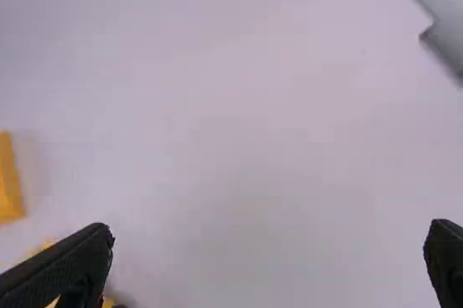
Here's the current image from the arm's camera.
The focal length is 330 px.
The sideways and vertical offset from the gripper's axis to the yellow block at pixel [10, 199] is 17 cm to the left and 7 cm down.
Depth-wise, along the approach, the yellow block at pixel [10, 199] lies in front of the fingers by 10 cm.
